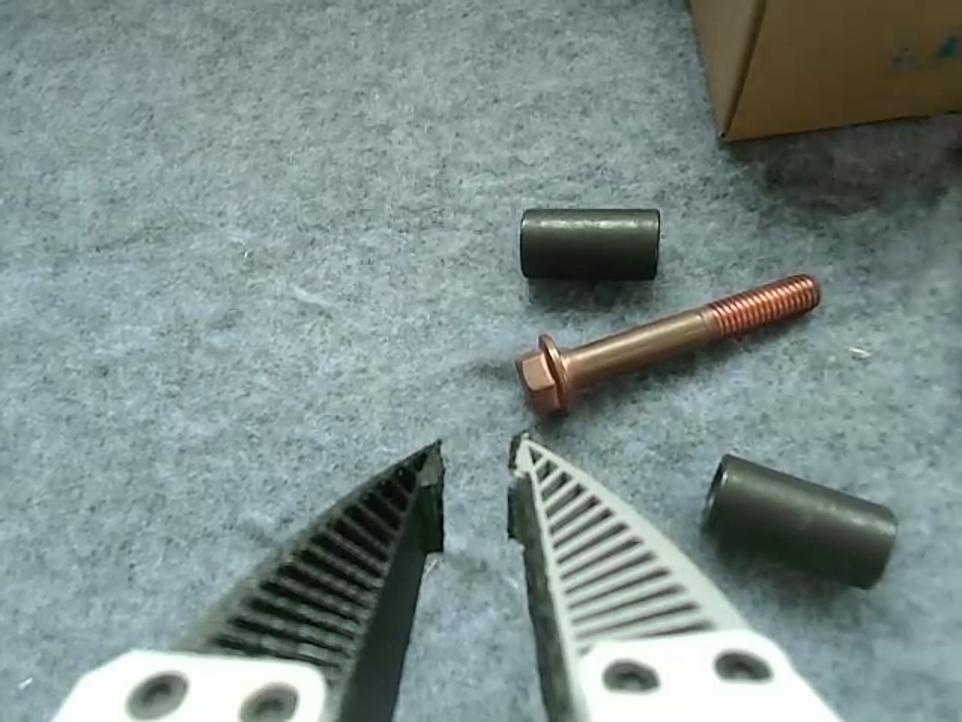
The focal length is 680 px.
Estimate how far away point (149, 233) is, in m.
0.211
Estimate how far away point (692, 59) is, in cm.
20.0
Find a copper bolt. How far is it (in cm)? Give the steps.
Position in the image: (552, 372)
Edge pixels: (522, 380), (813, 307)
Size in pixels = √((813 - 522)² + (380 - 307)²) = 300 px
Physical size ≈ 7.3 cm
Distance = focal length · physical size / size in pixels = 680 · 7.3 / 300 = 16.5 cm
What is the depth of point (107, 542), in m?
0.177
